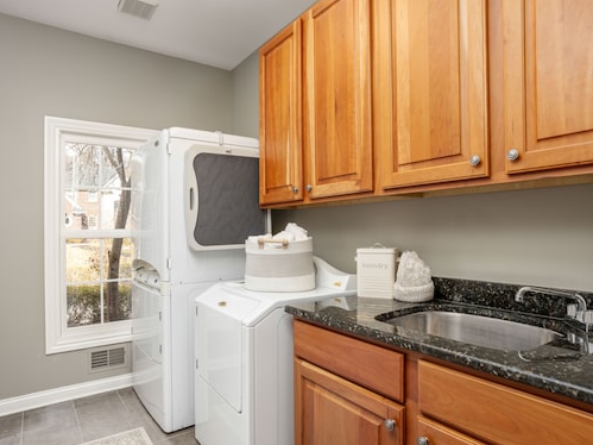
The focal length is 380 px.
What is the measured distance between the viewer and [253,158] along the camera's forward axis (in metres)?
2.55

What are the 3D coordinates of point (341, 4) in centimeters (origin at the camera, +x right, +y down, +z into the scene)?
(21, -102, 181)

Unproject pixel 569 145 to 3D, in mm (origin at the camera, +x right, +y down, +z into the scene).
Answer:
(759, -213, 1113)

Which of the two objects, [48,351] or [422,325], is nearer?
[422,325]

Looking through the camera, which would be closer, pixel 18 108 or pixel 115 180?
pixel 18 108

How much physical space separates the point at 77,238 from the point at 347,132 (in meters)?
2.24

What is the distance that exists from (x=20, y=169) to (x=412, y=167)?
8.52 ft

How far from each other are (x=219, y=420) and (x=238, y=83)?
2776 mm

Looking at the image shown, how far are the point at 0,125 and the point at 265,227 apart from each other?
1946mm

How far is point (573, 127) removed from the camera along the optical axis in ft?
3.61

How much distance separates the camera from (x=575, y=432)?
0.83m

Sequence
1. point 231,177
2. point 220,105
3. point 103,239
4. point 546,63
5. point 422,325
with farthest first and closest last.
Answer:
point 220,105
point 103,239
point 231,177
point 422,325
point 546,63

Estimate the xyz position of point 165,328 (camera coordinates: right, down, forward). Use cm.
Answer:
(-79, 64, 222)

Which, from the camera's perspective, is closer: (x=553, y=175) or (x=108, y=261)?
(x=553, y=175)

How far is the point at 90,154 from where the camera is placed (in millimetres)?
2888

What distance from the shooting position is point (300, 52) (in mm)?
2062

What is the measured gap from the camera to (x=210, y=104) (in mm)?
3417

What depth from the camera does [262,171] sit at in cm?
240

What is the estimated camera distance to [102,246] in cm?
292

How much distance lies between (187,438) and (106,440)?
48 centimetres

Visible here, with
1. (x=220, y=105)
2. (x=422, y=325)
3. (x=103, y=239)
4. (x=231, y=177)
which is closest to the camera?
(x=422, y=325)

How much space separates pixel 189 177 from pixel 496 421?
1.89 meters

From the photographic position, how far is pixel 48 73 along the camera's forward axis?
2.64m
